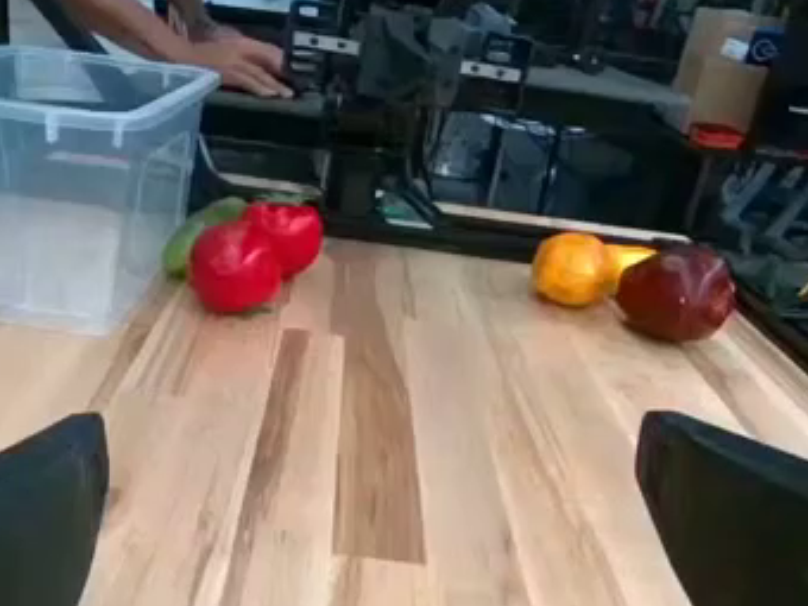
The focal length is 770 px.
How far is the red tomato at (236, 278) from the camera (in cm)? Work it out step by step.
Physical size ≈ 6.5 cm
Edge pixels: (236, 222), (236, 312)
Size in the image = 312 − 222 = 90 px
Distance from the camera = focal length × physical size ÷ size in the image = 770 × 6.5 ÷ 90 = 55.6 cm
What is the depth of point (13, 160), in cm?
44.2
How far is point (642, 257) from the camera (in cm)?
68.0
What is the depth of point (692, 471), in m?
0.093
